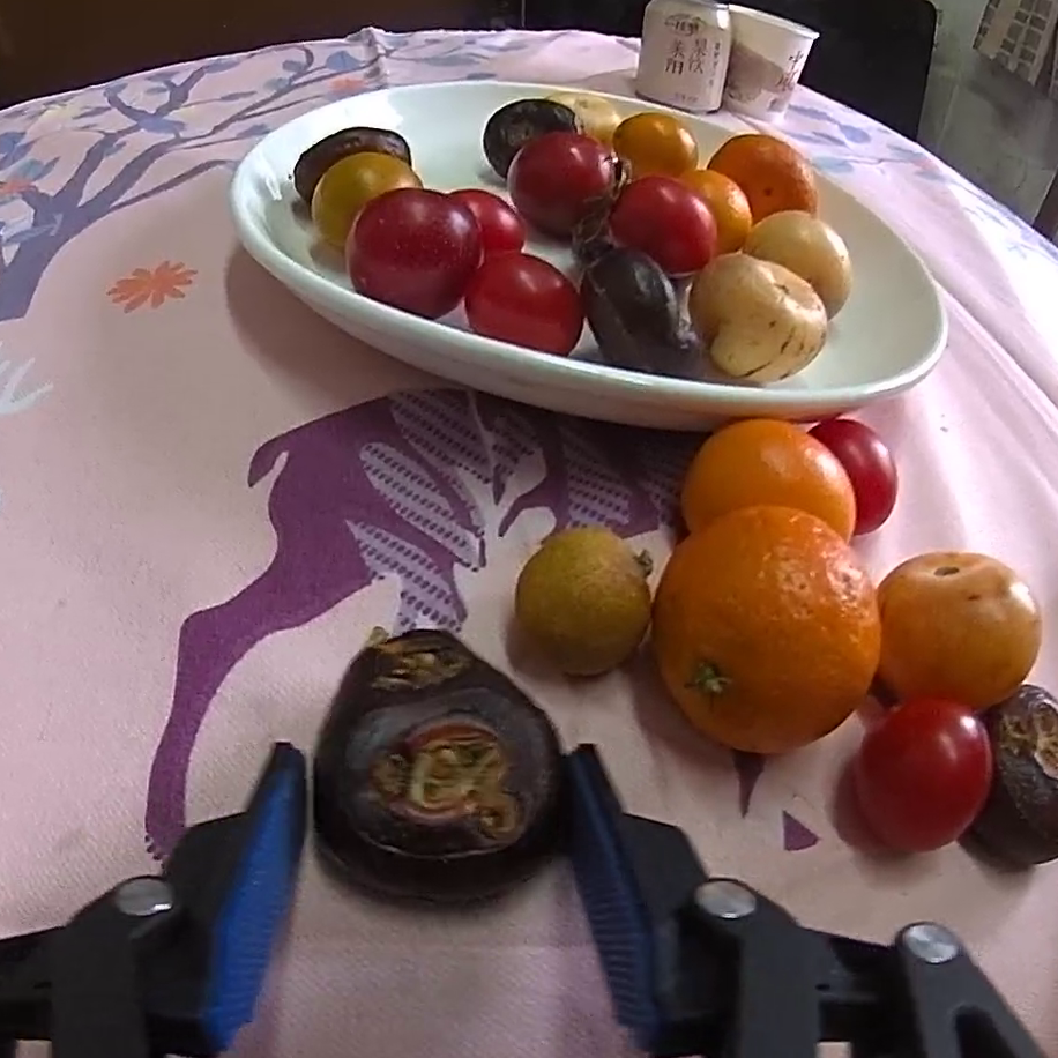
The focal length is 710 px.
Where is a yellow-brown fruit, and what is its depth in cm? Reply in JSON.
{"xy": [580, 597], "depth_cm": 12.9}
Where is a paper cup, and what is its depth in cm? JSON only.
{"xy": [772, 60], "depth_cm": 36.4}
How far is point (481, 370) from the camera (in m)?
0.15
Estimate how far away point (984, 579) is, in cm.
11.6
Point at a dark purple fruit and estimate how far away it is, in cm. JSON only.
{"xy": [437, 765], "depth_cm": 11.0}
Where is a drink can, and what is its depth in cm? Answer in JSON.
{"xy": [683, 47], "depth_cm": 36.3}
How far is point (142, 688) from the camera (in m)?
0.14
